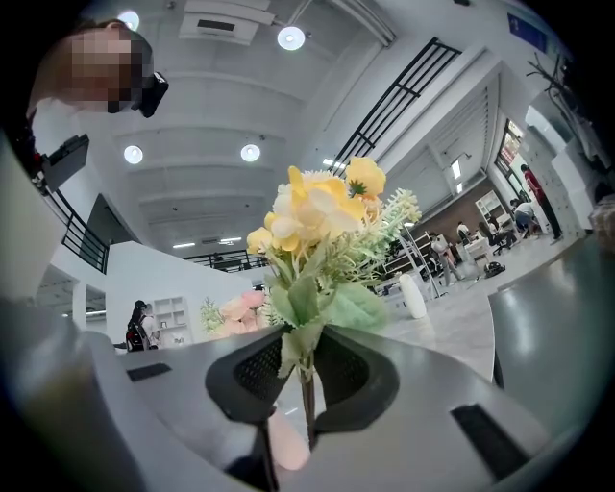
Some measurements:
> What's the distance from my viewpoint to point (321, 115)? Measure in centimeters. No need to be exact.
It's 292cm away.
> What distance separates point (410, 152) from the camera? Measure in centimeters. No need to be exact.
The depth is 157cm.
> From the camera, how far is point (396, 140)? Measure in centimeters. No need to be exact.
I'd say 162cm.
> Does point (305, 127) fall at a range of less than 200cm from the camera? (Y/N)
N
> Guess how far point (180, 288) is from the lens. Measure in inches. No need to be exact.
Its depth is about 104in.
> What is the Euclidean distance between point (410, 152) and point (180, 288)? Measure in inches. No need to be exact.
Somewhere around 200in.
